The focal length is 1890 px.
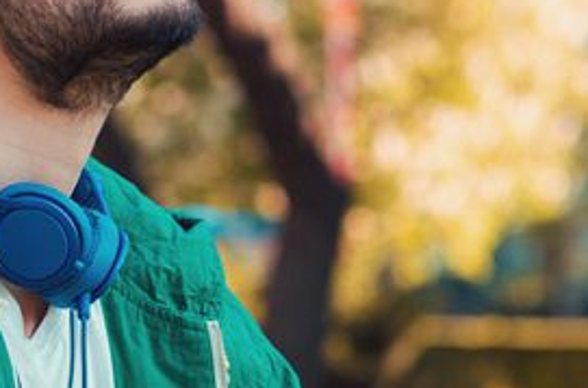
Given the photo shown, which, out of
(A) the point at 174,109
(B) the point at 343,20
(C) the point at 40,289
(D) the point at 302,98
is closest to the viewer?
(C) the point at 40,289

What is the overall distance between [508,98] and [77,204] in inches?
654

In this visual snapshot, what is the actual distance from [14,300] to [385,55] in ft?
51.2

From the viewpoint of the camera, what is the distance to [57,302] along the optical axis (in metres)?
2.29

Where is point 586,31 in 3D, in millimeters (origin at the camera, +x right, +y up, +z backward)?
(3076, 1713, -19998)

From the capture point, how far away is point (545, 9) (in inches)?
736

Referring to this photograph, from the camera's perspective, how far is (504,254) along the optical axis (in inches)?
1777

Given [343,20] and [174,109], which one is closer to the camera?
[343,20]

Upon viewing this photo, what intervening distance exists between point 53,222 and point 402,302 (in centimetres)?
1335

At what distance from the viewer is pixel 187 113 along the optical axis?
17.6 meters

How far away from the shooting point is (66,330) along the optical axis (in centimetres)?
240

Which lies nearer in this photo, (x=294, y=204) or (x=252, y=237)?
(x=294, y=204)

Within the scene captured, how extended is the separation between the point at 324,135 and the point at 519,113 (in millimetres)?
11043

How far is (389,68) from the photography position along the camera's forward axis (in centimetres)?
1772

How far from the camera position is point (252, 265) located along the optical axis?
17451 mm

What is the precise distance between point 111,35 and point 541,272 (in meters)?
32.1

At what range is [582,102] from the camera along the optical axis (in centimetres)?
2028

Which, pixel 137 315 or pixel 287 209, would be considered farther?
pixel 287 209

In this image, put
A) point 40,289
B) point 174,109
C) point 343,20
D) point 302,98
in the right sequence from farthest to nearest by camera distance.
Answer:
point 174,109, point 343,20, point 302,98, point 40,289

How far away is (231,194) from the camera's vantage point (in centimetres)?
1813

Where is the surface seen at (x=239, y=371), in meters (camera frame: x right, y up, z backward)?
(-0.07, -0.24, -2.52)

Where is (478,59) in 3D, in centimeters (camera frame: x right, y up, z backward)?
(175, 128, -1808)

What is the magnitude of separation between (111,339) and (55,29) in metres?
0.41
